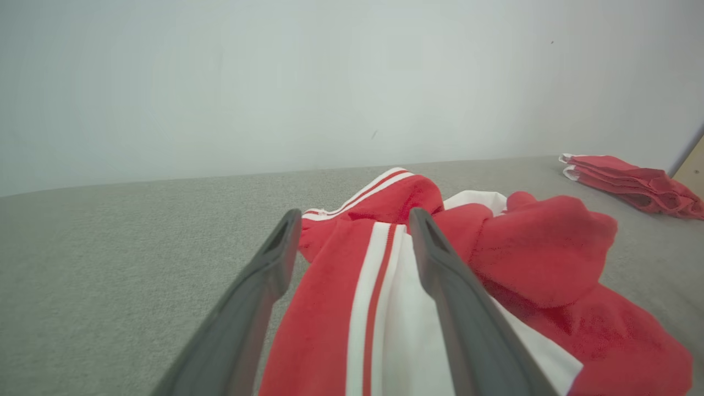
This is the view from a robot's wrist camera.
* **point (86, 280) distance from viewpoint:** 19.5 cm
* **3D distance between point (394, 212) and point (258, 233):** 14.0 cm
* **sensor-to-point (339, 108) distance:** 50.2 cm
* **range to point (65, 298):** 18.1 cm
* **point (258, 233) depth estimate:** 25.1 cm
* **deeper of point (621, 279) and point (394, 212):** Point (621, 279)
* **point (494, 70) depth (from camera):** 54.1 cm
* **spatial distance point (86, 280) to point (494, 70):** 70.7 cm
